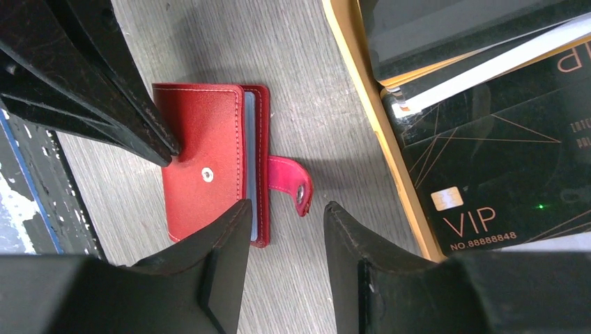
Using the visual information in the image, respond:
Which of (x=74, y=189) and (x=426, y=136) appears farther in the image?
(x=74, y=189)

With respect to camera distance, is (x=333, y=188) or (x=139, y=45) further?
(x=139, y=45)

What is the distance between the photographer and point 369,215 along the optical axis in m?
0.168

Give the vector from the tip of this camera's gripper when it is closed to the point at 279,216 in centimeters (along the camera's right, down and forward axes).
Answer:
(-0.5, 1.1, 4.3)

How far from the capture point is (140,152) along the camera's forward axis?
17.1 cm

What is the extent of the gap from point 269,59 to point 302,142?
5.0 cm

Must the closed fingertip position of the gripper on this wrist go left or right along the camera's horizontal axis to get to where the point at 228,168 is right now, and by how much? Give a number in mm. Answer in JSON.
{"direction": "left", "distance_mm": 32}

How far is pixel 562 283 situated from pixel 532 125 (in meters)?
0.104

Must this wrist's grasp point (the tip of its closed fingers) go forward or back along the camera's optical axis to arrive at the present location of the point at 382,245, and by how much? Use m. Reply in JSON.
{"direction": "back", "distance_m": 0.061}

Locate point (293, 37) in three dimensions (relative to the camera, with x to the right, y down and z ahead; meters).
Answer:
(0.001, -0.071, 0.159)

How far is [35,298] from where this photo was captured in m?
0.032

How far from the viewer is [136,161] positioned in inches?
9.18

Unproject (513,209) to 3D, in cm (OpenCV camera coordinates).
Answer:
(8.9, 1.5, 12.0)

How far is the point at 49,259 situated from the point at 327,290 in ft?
0.585

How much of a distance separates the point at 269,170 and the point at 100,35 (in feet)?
0.345

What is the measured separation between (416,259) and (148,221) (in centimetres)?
22.5

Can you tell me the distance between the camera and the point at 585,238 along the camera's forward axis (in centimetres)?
11.4

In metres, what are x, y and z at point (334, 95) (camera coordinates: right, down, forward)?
(0.022, -0.040, 0.158)

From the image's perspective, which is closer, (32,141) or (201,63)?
(201,63)

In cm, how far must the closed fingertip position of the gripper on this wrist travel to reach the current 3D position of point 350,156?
4.5

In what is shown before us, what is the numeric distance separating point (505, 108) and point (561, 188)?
36 millimetres

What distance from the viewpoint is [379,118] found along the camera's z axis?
0.377 feet

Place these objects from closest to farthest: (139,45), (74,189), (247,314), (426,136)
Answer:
(426,136) < (139,45) < (247,314) < (74,189)

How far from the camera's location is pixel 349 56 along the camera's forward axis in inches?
4.26

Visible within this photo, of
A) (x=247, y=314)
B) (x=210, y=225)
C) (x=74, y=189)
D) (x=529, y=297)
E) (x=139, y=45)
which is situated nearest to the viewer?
(x=529, y=297)

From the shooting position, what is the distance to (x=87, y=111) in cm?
14.8

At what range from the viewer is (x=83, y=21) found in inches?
4.57
